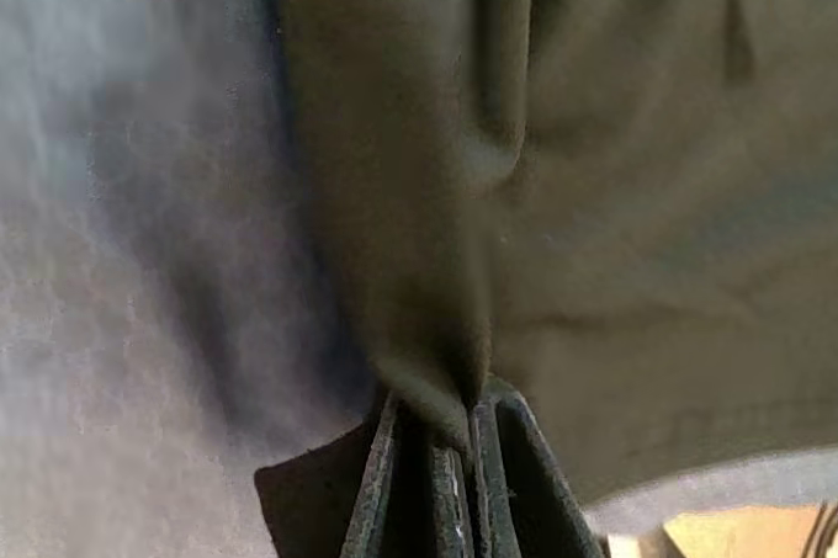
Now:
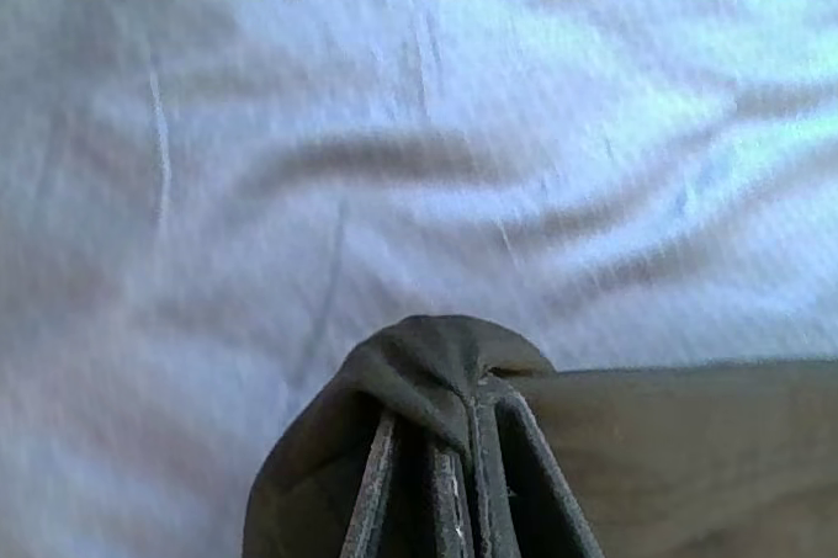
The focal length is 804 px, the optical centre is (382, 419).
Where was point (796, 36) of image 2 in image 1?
out of view
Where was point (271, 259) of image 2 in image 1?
out of view
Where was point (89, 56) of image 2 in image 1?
out of view
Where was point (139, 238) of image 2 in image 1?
out of view
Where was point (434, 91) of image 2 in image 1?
out of view
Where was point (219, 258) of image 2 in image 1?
out of view
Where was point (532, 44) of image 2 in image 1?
out of view
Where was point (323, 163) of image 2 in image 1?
out of view
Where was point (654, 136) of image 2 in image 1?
out of view
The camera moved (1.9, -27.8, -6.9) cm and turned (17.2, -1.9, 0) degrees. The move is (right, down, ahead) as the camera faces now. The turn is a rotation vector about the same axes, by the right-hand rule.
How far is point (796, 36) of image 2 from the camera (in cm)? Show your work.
Same point in image 1: out of view, so can't triangulate
Estimated depth ≈ 31.2 cm
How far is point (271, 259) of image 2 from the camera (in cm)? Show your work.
Same point in image 1: out of view, so can't triangulate
Estimated depth ≈ 22.2 cm
